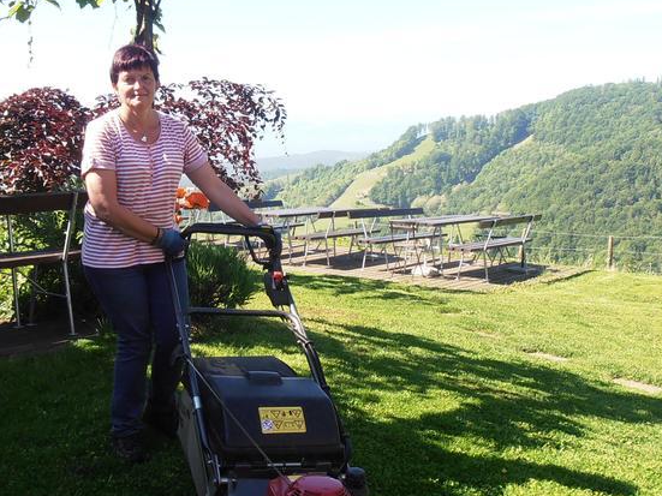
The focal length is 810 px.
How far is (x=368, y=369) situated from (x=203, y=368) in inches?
114

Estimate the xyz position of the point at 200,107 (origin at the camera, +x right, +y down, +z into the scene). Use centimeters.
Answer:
(-124, -132, 759)

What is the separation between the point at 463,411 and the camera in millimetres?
5178

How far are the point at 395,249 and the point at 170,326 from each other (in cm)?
1278

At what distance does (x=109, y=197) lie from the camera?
11.0ft

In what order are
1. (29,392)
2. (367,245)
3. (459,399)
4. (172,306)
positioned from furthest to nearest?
(367,245) > (459,399) > (29,392) > (172,306)

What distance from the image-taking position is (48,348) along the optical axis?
18.2 feet

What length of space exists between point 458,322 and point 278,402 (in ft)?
20.8

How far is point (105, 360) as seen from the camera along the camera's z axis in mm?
5296

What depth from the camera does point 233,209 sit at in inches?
142

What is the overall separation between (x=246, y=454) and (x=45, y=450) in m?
1.55

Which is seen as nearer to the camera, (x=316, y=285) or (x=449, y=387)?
(x=449, y=387)

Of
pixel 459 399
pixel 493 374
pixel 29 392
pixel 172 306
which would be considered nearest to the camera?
pixel 172 306

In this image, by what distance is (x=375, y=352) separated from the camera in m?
6.56

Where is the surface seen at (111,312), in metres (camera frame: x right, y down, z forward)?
(-1.00, 0.29, 3.59)

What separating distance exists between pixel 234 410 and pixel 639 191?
7370 centimetres

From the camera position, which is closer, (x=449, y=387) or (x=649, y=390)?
(x=449, y=387)

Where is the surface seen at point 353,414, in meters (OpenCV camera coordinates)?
(0.13, 0.99, 4.77)

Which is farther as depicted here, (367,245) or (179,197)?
(367,245)

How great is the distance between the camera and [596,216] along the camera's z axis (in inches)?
2602

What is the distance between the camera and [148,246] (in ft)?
11.8

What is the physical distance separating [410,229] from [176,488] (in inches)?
446

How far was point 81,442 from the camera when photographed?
3.91 meters
